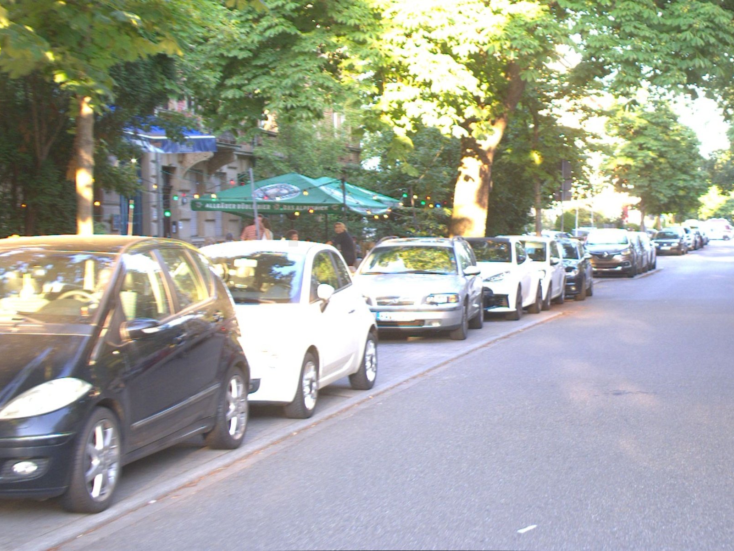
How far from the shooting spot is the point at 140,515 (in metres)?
9.00

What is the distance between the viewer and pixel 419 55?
91.8 ft

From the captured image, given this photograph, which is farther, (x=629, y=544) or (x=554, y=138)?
(x=554, y=138)

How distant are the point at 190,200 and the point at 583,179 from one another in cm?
1237

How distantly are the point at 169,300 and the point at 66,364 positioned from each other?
1579mm

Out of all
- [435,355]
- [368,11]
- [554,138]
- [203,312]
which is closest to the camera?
[203,312]

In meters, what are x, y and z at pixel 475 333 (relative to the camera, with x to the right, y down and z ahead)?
(1.54, 0.81, 22.26)

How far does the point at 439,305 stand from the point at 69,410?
13.0 metres

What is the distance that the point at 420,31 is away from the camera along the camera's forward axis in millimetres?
29997

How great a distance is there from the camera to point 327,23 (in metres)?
31.1

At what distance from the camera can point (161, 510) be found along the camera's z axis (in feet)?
30.1

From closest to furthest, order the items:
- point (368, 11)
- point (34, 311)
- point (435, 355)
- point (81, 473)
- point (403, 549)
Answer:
point (403, 549) → point (81, 473) → point (34, 311) → point (435, 355) → point (368, 11)

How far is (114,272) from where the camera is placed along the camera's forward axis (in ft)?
32.8

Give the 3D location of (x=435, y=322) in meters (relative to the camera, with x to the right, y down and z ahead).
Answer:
(0.95, 0.64, 21.72)

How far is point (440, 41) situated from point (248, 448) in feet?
57.7

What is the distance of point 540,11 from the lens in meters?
29.7

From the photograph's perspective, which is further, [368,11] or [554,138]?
[554,138]

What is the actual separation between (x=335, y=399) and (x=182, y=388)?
4.22 meters

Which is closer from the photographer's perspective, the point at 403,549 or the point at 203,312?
the point at 403,549

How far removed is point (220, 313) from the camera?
11.0m

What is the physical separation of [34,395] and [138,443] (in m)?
1.15

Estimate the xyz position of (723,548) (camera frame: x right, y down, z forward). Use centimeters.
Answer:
(177, 135, 780)

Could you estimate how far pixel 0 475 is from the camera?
8723 mm
